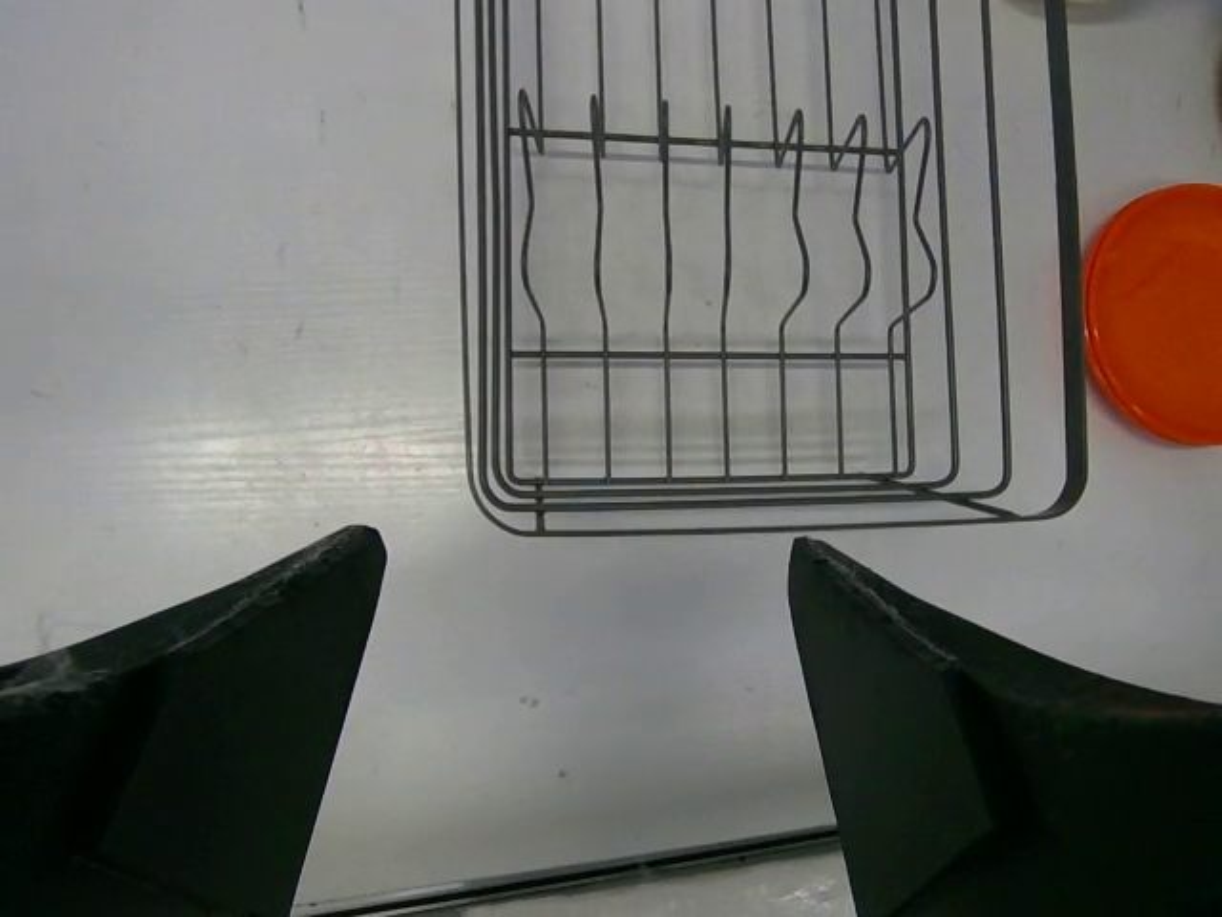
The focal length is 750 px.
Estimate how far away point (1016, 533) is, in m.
0.421
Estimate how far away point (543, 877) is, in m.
0.368
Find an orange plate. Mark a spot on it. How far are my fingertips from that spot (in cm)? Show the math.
Where the fingertips would meet: pixel (580, 549), depth: about 14.9 cm
Orange plate: pixel (1156, 258), depth: about 43.6 cm
Forward = object depth - fingertip depth = 43.6 - 14.9 = 28.7 cm
Right of the fingertips: about 32.7 cm
Down from the fingertips: about -13.8 cm
Straight-line distance = sqrt(forward^2 + right^2 + down^2) = sqrt(28.7^2 + 32.7^2 + (-13.8)^2) = 45.6 cm
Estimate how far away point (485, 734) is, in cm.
36.5
